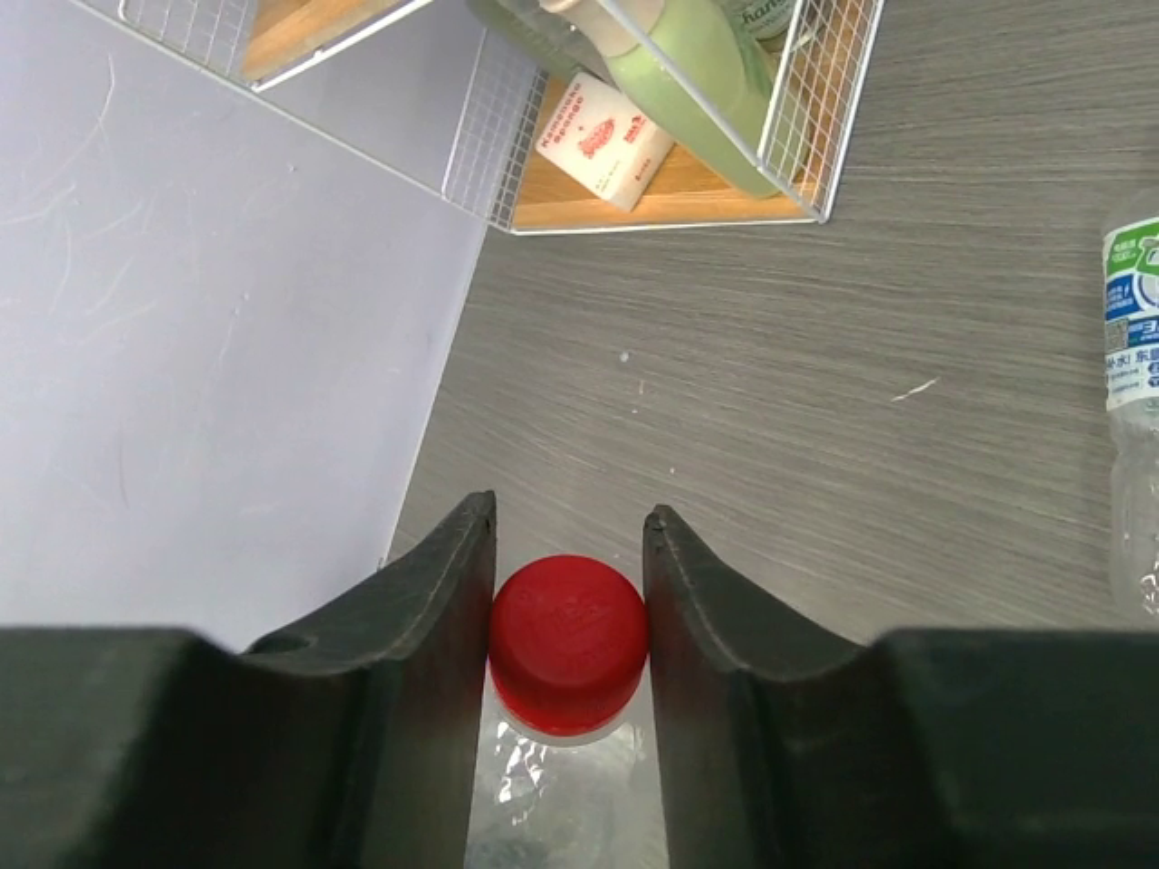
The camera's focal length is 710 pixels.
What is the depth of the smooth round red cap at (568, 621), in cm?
12.7
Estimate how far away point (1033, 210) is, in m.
0.346
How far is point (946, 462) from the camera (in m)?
0.355
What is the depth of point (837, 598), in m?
0.380
